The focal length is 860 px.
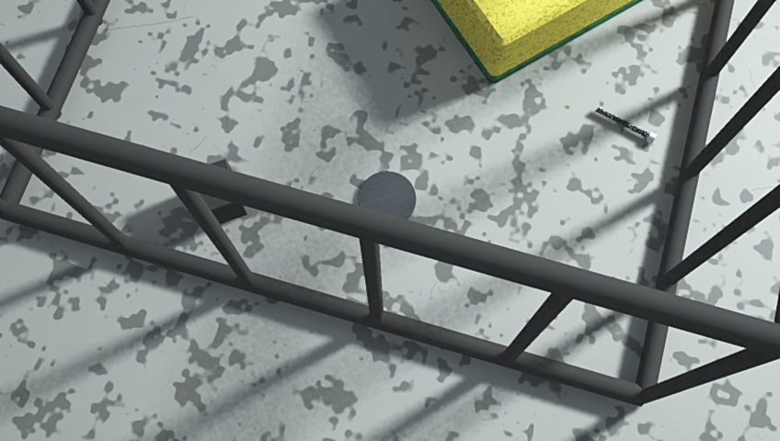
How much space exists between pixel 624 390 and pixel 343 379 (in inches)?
4.17

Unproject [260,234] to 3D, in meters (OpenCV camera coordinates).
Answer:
(-0.053, 0.006, 0.348)

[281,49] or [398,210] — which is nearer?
[398,210]

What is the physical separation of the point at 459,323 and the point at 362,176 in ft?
0.239

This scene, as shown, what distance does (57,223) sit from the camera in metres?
0.340

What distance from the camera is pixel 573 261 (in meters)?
0.344

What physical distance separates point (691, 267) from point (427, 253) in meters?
0.139

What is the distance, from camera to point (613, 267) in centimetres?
34.3

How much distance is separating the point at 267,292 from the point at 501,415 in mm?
102

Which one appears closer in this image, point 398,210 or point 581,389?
point 581,389

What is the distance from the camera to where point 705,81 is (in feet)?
1.173

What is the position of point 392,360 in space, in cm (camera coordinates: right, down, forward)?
(0.1, 5.4, 33.2)

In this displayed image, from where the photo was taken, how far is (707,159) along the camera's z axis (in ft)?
1.071

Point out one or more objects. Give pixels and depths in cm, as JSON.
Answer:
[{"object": "coin", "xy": [388, 194], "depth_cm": 35.0}]

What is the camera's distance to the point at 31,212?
0.341 metres

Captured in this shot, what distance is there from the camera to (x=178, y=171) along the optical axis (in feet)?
0.700

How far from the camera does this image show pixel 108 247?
0.338 meters

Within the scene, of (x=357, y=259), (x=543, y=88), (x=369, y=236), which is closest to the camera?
(x=369, y=236)
